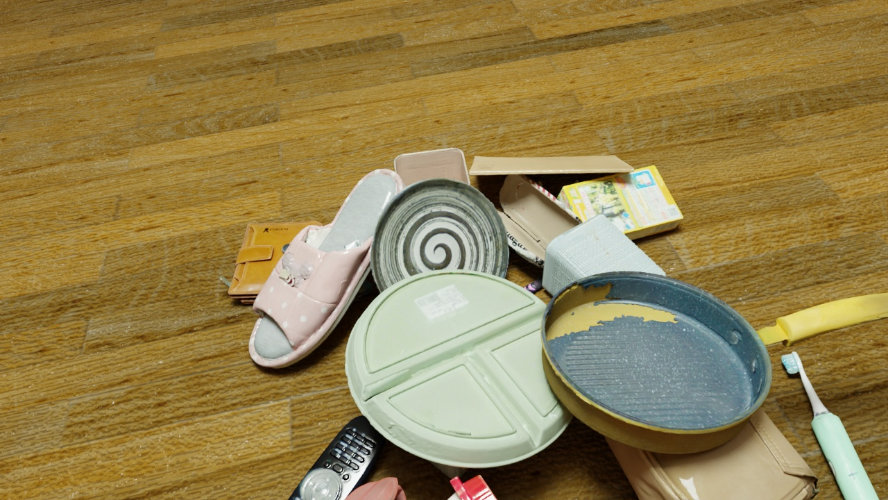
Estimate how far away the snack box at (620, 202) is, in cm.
83.1
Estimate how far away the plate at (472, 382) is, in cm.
61.2
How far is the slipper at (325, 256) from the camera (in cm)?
74.0
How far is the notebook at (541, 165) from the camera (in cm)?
88.9
